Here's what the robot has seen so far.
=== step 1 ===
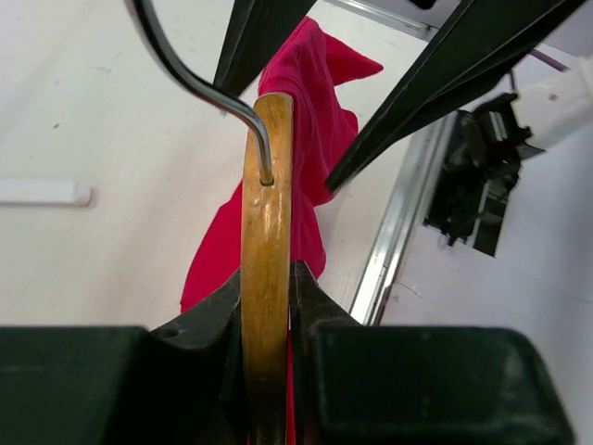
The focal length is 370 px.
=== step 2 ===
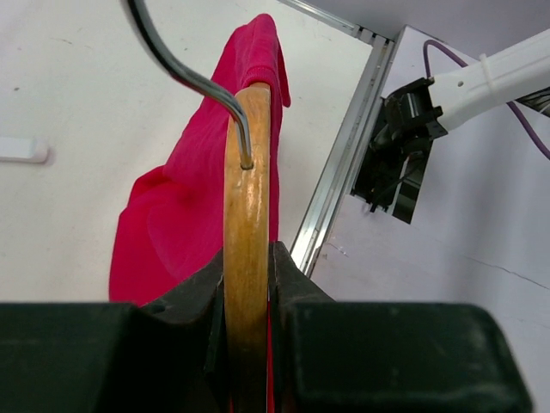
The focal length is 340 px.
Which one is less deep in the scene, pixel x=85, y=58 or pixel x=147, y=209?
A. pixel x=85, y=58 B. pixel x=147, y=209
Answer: B
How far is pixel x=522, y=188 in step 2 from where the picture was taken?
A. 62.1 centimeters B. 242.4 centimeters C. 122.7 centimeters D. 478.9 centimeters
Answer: A
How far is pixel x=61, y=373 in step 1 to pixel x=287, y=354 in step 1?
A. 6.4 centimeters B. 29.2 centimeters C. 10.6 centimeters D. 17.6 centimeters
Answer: A
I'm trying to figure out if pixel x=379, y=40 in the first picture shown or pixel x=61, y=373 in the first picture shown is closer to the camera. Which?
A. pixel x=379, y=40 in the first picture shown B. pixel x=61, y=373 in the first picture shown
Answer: B
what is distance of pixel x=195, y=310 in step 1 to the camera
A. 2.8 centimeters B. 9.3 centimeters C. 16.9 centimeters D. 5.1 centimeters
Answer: B
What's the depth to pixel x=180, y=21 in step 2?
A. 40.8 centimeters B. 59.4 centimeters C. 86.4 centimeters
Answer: B
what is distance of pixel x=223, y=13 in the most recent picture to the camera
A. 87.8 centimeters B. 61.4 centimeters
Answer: B
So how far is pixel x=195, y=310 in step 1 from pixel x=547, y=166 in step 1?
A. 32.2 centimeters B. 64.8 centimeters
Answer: B
